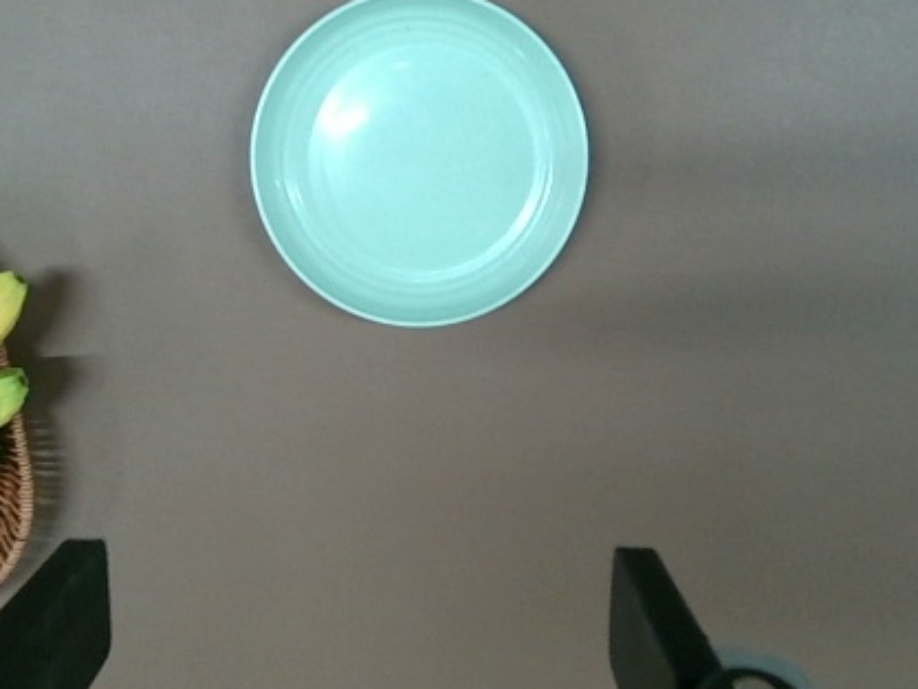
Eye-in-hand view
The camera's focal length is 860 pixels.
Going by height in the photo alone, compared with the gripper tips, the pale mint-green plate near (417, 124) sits higher.
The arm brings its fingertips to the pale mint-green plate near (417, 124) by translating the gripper 10 mm to the right, 120 mm up and 365 mm forward.
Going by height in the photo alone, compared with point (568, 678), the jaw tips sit higher.
